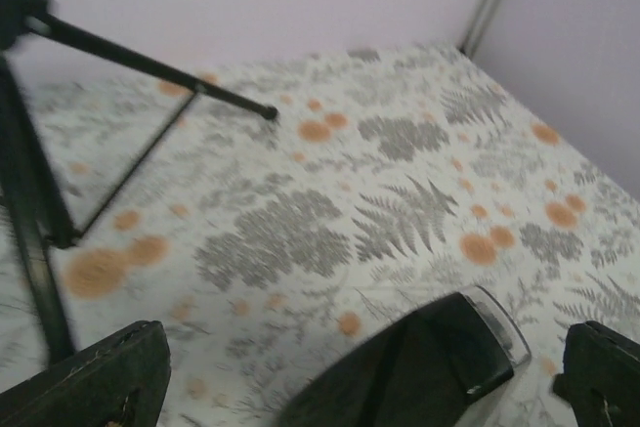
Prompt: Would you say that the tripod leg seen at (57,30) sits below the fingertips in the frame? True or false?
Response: False.

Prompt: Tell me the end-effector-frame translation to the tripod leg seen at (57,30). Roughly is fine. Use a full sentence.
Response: The hand-frame displacement from the fingertips to the tripod leg seen at (57,30) is 17 centimeters to the left, 5 centimeters up and 18 centimeters forward.

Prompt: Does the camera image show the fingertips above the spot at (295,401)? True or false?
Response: True.

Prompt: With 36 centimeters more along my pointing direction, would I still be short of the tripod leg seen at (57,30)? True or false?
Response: False

